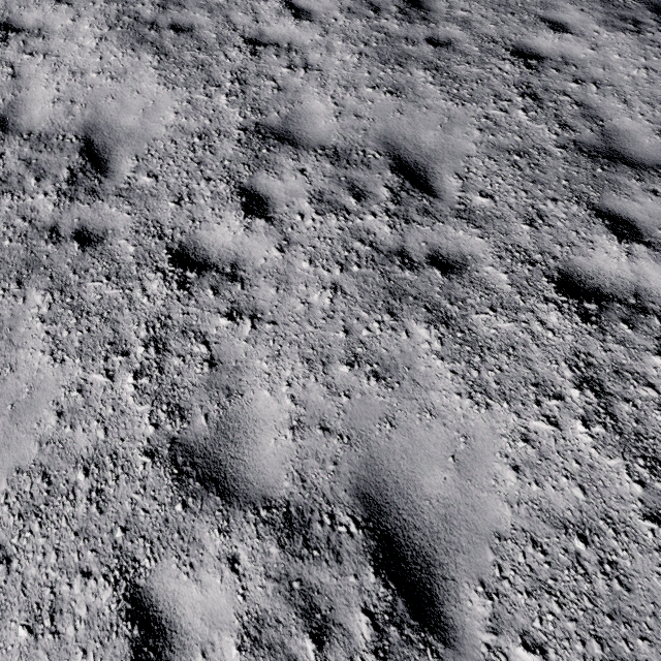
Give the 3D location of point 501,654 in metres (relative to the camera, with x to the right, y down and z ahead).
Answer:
(1.19, 2.26, 2.31)

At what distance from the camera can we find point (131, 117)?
466 cm

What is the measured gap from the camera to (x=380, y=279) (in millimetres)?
3516

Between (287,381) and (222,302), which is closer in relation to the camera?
(287,381)

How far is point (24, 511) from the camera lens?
2.84 meters

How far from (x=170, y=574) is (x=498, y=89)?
6.80 metres

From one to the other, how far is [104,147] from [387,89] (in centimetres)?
400

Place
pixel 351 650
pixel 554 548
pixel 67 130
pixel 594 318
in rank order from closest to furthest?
pixel 351 650 < pixel 554 548 < pixel 594 318 < pixel 67 130

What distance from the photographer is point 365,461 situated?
2.82 metres

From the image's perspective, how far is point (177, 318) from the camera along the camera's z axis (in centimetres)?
345

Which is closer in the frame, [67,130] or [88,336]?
[88,336]

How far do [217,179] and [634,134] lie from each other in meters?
5.38

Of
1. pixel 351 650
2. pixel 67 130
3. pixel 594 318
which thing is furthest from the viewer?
pixel 67 130

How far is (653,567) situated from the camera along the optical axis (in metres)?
2.45

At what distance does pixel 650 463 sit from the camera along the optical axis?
2.72 m

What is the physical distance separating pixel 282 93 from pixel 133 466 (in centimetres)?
508

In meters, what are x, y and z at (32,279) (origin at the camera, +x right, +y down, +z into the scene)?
(-3.36, -0.58, 3.72)

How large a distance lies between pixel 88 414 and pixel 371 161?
4.20m

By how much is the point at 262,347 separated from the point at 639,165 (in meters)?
5.01

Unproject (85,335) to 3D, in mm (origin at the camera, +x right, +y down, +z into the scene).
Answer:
(-2553, 48, 3439)

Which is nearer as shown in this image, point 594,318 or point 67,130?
point 594,318

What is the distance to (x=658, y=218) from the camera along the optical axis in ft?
12.1

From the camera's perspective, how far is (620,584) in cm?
242
